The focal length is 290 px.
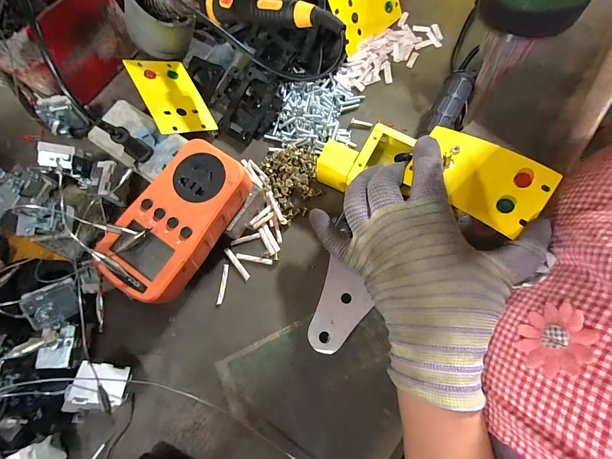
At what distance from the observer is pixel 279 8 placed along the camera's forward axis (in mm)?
226

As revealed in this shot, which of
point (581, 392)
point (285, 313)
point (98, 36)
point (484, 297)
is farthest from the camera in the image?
point (98, 36)

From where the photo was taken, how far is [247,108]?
0.324 meters

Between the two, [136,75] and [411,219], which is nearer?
[411,219]

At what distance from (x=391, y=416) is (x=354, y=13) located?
15.37 inches

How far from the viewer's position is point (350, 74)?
1.066 feet

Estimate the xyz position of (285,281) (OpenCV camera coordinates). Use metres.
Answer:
(-0.019, 0.049, 0.274)

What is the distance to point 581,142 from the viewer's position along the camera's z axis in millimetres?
289

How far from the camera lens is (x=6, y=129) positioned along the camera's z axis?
365 millimetres

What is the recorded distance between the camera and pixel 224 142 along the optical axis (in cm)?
31.7

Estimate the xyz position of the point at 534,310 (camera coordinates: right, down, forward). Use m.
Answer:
(0.138, 0.049, 0.176)

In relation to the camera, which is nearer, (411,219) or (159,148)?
(411,219)

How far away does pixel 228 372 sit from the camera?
253 mm

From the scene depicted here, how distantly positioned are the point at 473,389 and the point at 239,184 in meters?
0.208

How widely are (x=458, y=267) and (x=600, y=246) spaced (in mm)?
69

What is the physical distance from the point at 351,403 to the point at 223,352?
0.383 feet

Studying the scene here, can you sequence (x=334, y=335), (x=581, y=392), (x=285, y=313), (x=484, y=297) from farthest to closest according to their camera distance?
(x=285, y=313)
(x=334, y=335)
(x=484, y=297)
(x=581, y=392)

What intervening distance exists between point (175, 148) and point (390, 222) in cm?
21.3

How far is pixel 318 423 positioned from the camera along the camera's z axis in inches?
9.30

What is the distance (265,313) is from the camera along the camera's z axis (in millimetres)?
267

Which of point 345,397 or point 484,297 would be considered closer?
point 484,297

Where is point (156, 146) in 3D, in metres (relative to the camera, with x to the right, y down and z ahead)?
(-0.144, -0.080, 0.280)

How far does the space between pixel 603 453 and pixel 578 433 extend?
10 millimetres
